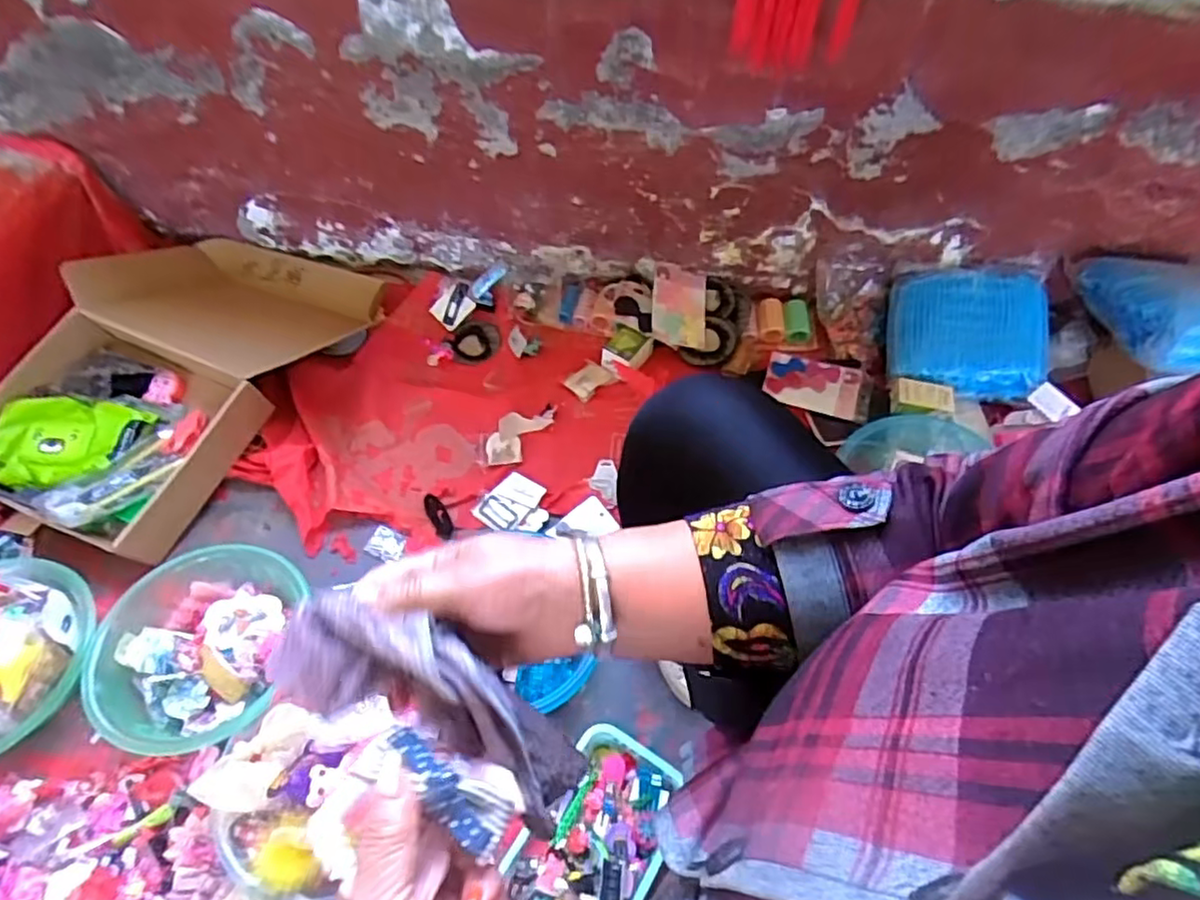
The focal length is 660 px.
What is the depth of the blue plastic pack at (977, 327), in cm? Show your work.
Opposite edges: (885, 335), (1049, 335)
Physical size ≈ 25.6 cm
Size in pixels = 1049 − 885 = 164 px
Distance from the camera = focal length × physical size ÷ size in pixels = 660 × 25.6 ÷ 164 = 103.0 cm
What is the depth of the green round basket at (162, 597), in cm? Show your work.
Opposite edges: (93, 729), (297, 567)
Physical size ≈ 30.6 cm
Size in pixels = √((297 − 93)² + (729 − 567)²) = 260 px
Distance from the camera = focal length × physical size ÷ size in pixels = 660 × 30.6 ÷ 260 = 77.7 cm
